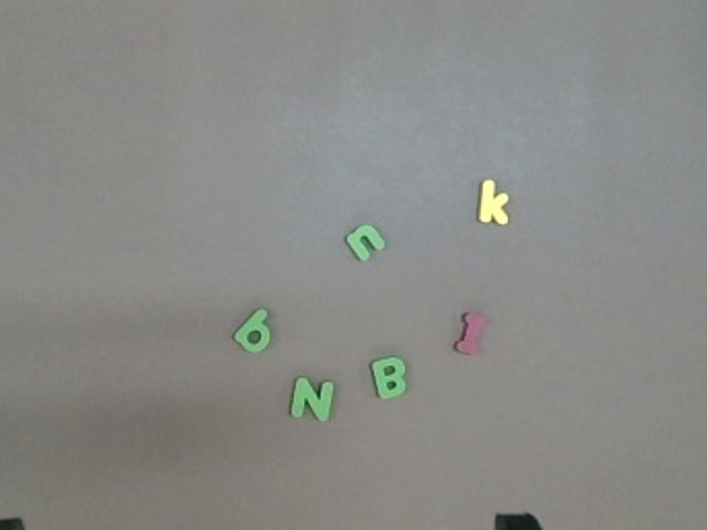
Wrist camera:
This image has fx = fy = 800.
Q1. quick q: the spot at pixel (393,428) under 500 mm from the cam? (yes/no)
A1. no

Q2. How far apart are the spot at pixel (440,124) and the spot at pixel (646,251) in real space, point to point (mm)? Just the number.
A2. 196

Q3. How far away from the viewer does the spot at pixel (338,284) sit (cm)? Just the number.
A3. 63.0

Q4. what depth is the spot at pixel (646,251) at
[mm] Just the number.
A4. 651

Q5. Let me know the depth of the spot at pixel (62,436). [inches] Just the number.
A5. 24.4

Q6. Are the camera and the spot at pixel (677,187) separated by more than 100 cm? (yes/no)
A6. no

